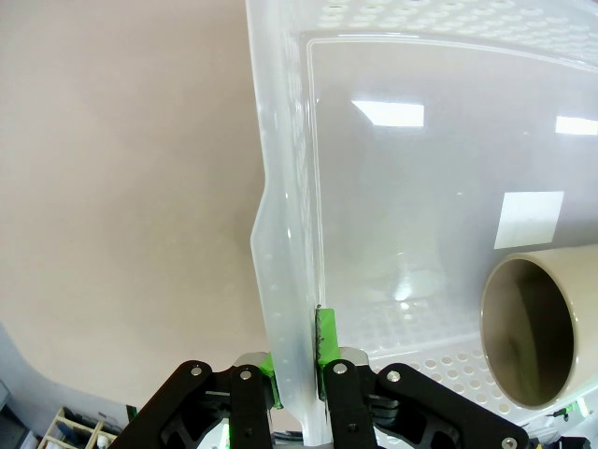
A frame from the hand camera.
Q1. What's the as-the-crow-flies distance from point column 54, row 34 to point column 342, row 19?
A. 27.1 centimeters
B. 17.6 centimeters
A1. B

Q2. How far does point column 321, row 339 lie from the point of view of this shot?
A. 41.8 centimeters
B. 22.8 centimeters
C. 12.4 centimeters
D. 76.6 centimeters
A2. C

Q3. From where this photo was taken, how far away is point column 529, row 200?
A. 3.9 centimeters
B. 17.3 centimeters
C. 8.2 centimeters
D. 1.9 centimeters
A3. B

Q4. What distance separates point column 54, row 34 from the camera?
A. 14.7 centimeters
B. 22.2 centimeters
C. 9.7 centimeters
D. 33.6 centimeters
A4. A

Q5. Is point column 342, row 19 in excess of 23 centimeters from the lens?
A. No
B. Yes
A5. A

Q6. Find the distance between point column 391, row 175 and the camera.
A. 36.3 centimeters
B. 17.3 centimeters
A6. B

